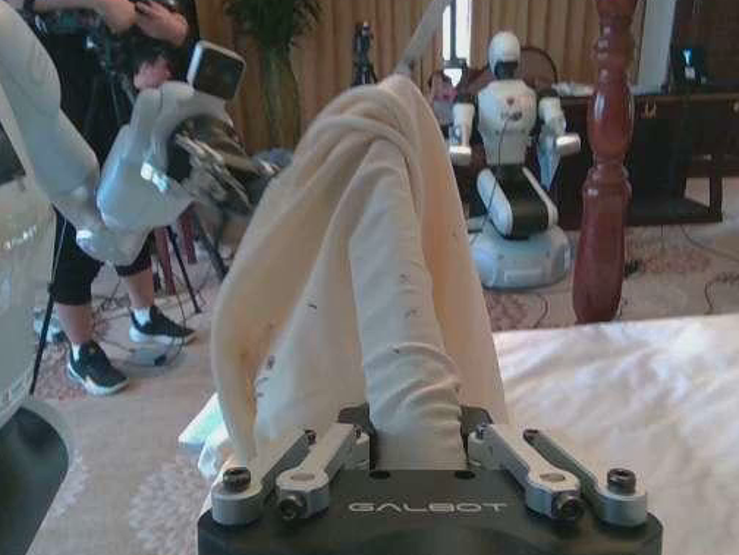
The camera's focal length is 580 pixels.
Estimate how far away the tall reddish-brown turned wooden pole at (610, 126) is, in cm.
104.1
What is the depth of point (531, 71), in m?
4.816
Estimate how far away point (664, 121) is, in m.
3.577
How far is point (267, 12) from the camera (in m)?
4.369
